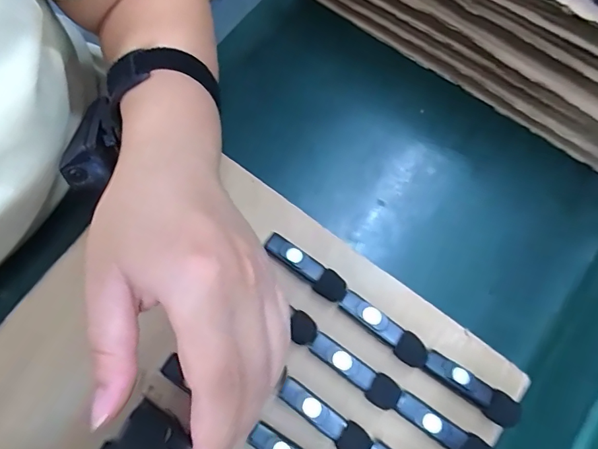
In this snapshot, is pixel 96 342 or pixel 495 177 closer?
pixel 96 342

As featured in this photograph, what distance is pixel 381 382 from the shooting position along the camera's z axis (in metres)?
0.295

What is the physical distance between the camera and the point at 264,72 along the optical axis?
38.1 centimetres

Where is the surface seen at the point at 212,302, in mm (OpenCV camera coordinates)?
(-33, 29, 167)

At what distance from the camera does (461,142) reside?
1.229 ft

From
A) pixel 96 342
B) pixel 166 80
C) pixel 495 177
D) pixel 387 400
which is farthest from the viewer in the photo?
pixel 495 177

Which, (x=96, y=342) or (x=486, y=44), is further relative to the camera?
(x=486, y=44)

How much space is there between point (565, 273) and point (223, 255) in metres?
0.289

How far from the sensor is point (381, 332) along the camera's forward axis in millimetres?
297

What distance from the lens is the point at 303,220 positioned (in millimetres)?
329

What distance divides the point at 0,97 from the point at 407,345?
0.277 m

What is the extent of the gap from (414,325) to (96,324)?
0.207m

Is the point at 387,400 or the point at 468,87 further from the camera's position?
the point at 468,87

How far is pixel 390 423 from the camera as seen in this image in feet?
0.970

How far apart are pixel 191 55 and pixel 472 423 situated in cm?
29.2

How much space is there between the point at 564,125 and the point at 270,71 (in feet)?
0.795

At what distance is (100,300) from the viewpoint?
0.586 feet

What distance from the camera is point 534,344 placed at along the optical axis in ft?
1.096

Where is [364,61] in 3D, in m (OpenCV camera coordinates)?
(0.060, -0.151, 0.404)

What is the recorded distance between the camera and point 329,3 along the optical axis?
1.313 ft

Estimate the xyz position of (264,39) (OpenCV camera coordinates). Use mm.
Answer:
(-31, -165, 387)

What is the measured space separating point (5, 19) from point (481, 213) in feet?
1.105

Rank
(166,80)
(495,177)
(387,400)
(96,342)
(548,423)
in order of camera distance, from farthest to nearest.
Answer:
(495,177), (548,423), (387,400), (166,80), (96,342)
